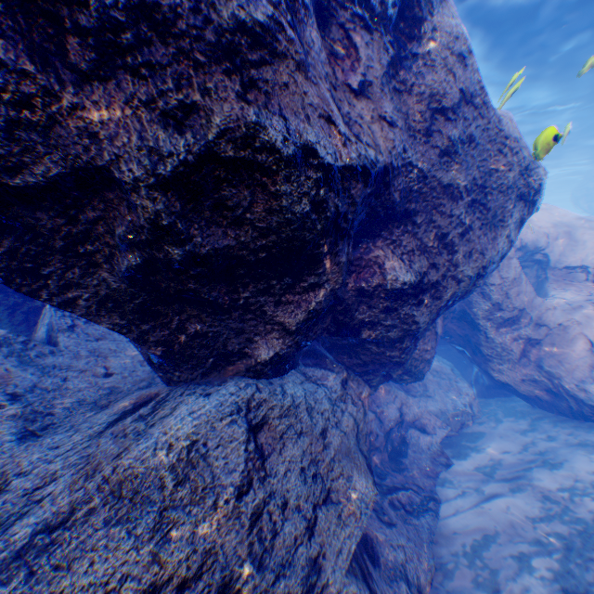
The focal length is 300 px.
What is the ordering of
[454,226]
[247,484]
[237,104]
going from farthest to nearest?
[454,226] > [247,484] > [237,104]

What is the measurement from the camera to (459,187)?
13.9 ft

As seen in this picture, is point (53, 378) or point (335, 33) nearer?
point (335, 33)

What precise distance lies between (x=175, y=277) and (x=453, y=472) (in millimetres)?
7278

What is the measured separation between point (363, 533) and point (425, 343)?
11.9 feet

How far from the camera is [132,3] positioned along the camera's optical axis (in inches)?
64.2

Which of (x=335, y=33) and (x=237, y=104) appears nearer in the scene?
(x=237, y=104)

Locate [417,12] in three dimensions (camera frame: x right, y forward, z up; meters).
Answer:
(1.41, 3.49, 3.34)

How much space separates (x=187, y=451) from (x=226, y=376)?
102 centimetres

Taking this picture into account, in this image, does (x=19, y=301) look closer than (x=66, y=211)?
No

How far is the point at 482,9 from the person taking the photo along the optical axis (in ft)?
31.0

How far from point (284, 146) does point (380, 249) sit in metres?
2.31

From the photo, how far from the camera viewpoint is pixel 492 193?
4645mm

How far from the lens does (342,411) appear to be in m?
4.48

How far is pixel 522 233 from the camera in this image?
899 centimetres

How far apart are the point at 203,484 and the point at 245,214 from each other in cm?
228

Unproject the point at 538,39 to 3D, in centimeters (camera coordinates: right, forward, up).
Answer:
(871, 1070, 927)

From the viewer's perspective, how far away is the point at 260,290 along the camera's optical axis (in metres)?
2.95

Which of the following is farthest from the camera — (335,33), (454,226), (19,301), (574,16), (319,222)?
(574,16)

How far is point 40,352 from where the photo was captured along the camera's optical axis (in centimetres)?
370

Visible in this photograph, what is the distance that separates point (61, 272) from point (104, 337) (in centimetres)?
266

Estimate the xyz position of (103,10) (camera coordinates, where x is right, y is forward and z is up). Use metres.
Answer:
(-1.04, 1.59, 1.54)

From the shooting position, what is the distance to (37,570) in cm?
195
